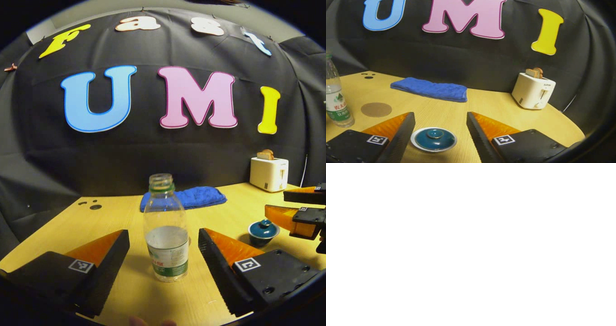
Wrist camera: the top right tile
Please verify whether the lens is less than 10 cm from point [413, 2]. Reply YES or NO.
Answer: NO
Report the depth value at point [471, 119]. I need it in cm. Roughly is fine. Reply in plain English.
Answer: The estimated depth of point [471, 119] from the camera is 13 cm.
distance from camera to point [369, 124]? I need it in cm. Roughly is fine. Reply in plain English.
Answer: Looking through the camera, point [369, 124] is about 16 cm away.
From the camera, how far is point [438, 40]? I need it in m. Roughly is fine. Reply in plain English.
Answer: From the viewpoint of this photo, point [438, 40] is 0.46 m away.
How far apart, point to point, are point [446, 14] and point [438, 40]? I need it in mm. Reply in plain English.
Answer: The distance separating point [446, 14] and point [438, 40] is roughly 146 mm.
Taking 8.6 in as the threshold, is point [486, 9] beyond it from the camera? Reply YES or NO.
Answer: YES
